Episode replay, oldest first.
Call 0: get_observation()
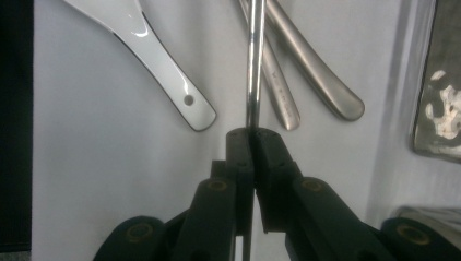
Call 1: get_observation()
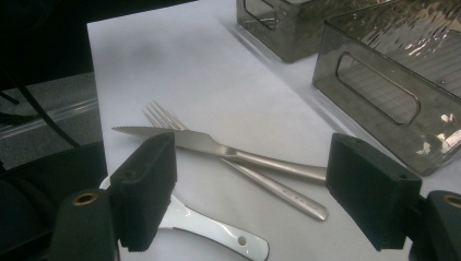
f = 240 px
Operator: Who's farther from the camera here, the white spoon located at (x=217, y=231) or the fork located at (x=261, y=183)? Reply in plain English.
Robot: The more distant is the fork.
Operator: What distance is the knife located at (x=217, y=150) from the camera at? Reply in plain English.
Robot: Close to 21 centimetres.
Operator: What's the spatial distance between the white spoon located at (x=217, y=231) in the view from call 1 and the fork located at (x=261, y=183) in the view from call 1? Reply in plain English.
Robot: They're about 6 centimetres apart.
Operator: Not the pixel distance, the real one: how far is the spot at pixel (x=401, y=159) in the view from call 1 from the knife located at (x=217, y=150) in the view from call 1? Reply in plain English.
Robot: ~16 centimetres
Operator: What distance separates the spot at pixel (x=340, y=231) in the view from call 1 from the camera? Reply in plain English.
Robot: Depth: 17 centimetres.
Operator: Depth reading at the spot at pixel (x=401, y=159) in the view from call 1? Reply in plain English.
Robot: Around 21 centimetres.
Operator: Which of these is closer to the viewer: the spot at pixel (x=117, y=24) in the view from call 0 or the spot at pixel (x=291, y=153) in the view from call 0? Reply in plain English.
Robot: The closer one is the spot at pixel (x=117, y=24) in the view from call 0.
